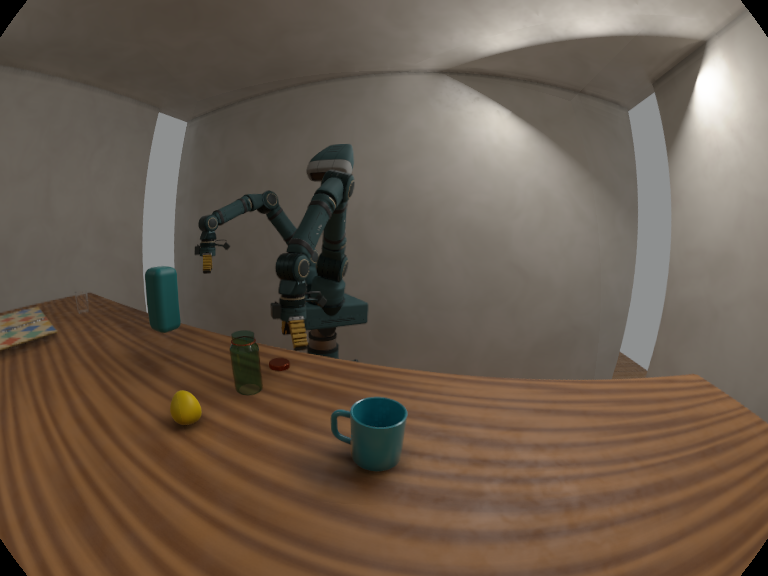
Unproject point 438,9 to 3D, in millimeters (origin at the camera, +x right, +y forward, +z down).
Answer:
(327, 1030, -1672)

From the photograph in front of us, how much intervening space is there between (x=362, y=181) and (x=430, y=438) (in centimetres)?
195.7

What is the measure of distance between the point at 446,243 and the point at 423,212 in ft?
0.941

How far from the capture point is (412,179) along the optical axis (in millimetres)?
1965

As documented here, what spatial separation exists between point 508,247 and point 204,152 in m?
3.155

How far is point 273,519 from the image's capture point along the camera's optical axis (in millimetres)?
247

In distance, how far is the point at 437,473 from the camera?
362 mm

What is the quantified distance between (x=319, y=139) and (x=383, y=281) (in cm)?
132.2

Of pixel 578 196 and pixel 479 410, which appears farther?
pixel 578 196

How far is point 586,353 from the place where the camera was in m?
1.855

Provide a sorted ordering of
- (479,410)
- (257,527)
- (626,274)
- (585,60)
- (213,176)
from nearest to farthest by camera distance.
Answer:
1. (257,527)
2. (479,410)
3. (585,60)
4. (626,274)
5. (213,176)

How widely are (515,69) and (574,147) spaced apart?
778 millimetres

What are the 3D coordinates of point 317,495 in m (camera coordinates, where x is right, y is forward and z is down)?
(-0.093, 0.304, 0.291)

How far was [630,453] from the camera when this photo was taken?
0.313m

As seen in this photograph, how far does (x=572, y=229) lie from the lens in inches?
69.16

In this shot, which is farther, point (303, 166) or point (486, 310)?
point (303, 166)

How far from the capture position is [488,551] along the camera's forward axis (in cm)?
20.8

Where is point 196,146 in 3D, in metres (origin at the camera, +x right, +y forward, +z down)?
(-2.131, 2.345, -1.608)

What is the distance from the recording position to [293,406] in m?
0.525

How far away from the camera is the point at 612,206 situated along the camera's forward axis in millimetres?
1638

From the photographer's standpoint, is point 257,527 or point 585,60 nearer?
point 257,527

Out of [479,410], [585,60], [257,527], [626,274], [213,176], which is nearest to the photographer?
[257,527]

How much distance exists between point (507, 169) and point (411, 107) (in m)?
0.898
